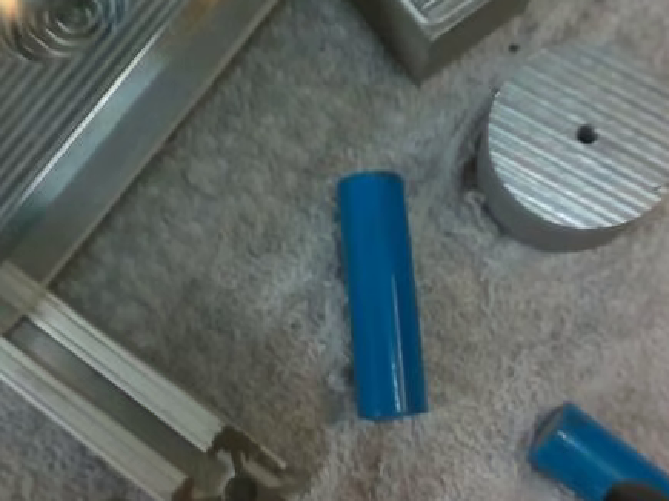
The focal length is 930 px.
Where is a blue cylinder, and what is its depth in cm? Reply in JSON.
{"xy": [386, 345], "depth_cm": 23.9}
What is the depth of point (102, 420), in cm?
23.0
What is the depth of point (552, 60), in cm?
24.1
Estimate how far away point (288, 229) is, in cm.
26.2
